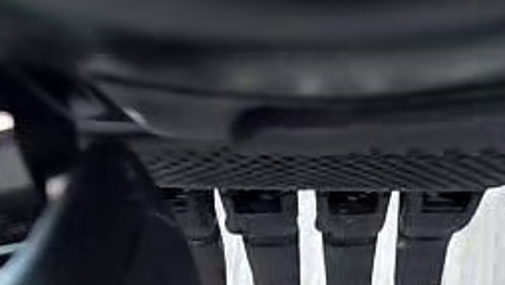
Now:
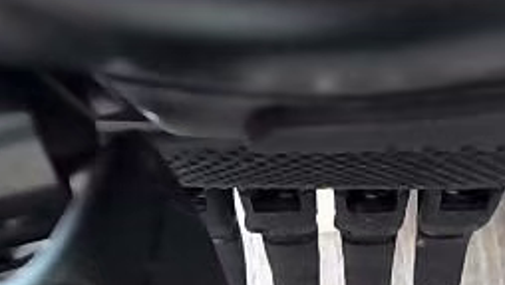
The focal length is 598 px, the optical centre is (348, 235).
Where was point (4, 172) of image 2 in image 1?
moved
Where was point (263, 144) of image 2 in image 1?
on the gripper
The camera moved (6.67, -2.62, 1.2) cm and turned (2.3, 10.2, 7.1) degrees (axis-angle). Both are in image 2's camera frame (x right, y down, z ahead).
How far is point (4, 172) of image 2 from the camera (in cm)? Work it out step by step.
In image 1: it moved, so can't triangulate
Estimated depth ~ 5.4 cm
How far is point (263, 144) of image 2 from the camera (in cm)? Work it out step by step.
In image 1: it moves with the camera, so can't triangulate
Estimated depth ~ 6.8 cm
